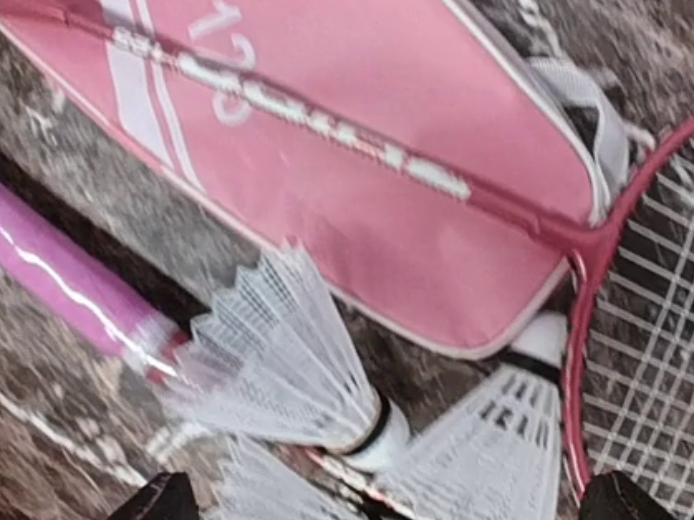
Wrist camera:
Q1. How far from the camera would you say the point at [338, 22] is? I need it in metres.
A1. It's roughly 0.174 metres from the lens.

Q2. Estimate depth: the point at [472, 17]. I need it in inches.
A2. 6.6 inches from the camera.

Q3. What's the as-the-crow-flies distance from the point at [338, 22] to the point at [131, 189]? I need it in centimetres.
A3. 10.1 centimetres

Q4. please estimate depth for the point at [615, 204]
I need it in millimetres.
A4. About 166 millimetres.

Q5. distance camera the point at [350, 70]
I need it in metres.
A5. Maybe 0.175 metres.

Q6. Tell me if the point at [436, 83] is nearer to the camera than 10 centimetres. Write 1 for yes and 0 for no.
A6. 0

